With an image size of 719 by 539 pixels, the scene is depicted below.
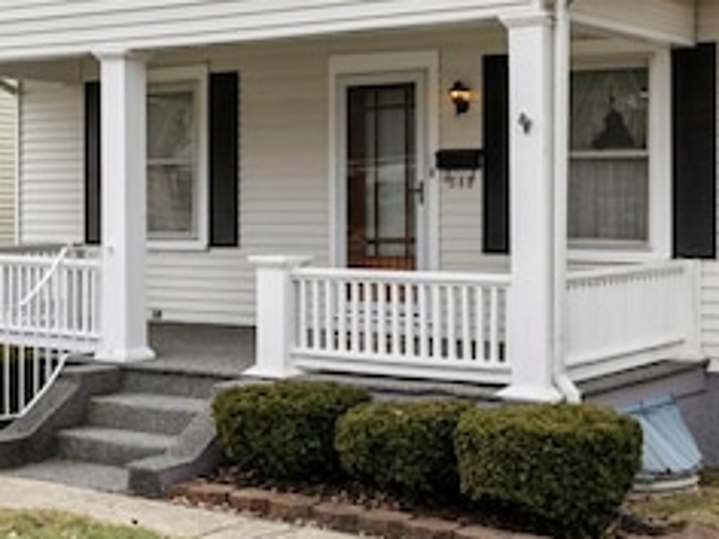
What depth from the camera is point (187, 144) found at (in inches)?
500

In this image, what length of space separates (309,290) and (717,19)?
3.47m

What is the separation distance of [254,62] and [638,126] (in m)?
3.80

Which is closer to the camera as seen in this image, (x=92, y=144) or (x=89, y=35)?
(x=89, y=35)

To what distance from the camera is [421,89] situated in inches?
437

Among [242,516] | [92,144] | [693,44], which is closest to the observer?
[242,516]

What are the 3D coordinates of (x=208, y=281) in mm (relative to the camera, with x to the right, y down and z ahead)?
(-1365, 98, 12552)

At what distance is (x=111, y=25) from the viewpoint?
10128mm

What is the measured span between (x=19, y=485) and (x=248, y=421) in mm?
1598

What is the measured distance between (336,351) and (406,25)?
2192mm

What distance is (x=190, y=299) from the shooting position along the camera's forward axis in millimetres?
12689

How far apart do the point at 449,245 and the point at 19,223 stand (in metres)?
5.13

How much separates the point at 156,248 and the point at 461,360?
197 inches

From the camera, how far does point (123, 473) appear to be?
910cm

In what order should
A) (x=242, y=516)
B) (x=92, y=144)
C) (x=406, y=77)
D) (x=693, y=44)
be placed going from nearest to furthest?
(x=242, y=516)
(x=693, y=44)
(x=406, y=77)
(x=92, y=144)

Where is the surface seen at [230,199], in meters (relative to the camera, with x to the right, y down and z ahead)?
(-1.16, -0.64, 12.29)

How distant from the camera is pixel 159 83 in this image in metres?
12.8

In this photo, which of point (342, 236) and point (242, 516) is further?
point (342, 236)

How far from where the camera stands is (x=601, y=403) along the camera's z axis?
841 cm

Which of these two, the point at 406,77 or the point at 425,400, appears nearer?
the point at 425,400

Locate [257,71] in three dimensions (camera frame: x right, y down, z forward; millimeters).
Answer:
(-906, -1772, 12076)

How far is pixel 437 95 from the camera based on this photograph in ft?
36.0

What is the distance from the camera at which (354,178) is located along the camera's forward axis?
38.2ft
